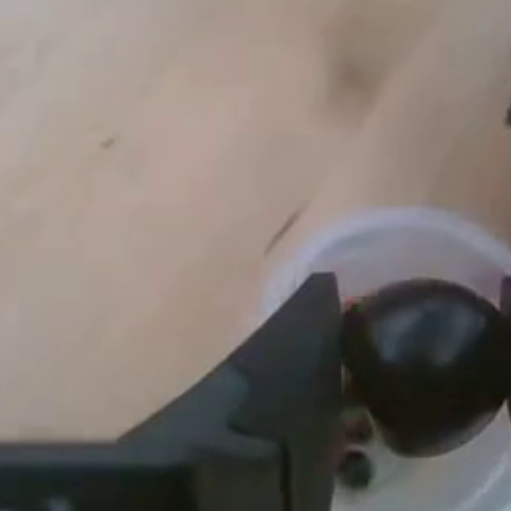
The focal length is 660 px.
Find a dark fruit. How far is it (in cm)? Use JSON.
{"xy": [426, 362], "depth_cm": 9.4}
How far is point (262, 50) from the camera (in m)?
0.346
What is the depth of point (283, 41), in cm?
35.1
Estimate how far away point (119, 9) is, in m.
0.336
